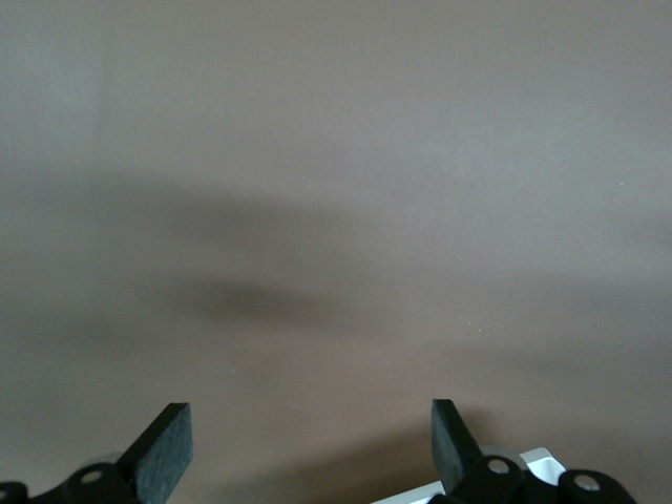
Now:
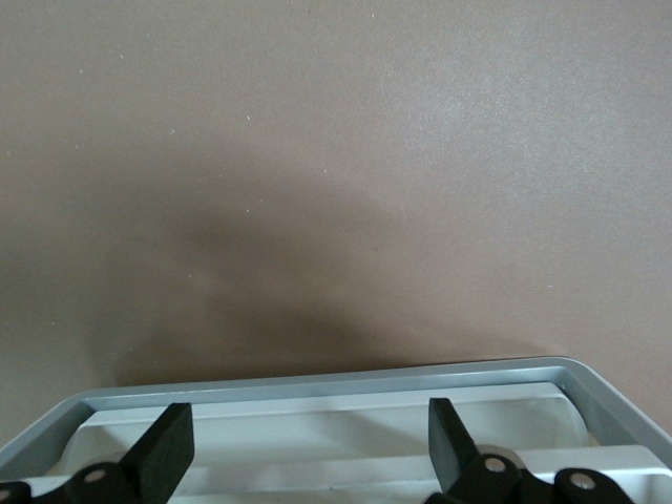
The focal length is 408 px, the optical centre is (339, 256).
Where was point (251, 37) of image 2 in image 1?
[355, 414]
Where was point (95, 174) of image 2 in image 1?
[280, 490]
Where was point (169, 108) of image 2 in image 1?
[317, 452]
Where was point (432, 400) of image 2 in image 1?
on the gripper
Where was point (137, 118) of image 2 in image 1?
[300, 460]
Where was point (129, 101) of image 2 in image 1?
[295, 453]
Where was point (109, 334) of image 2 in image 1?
out of view
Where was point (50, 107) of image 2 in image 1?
[253, 464]
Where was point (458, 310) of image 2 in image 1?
out of view
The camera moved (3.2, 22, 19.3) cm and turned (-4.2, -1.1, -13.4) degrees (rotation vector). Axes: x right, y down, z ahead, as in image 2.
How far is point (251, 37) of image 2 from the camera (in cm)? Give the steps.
In image 1: (355, 414)
Lens distortion: small
With the camera's turn undone = (355, 414) rotated by (4.2, 1.1, 13.4) degrees = (330, 381)
Disparity in y = 381 - 37 = 344 px
Pixels from centre = 381 - 256 = 125 px
Depth = (focal length × move down - pixels from centre × move ahead) / disparity = (408 × 22 - 125 × 19.3) / 344 = (8976 - 2412.5) / 344 = 6563.5 / 344 = 19.1 cm
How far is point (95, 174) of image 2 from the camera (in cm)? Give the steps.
In image 1: (280, 490)
Lens distortion: small
With the camera's turn undone = (280, 490) rotated by (4.2, 1.1, 13.4) degrees = (243, 433)
Disparity in y = 433 - 174 = 259 px
Pixels from centre = 433 - 256 = 177 px
Depth = (focal length × move down - pixels from centre × move ahead) / disparity = (408 × 22 - 177 × 19.3) / 259 = (8976 - 3416.1) / 259 = 5559.9 / 259 = 21.5 cm
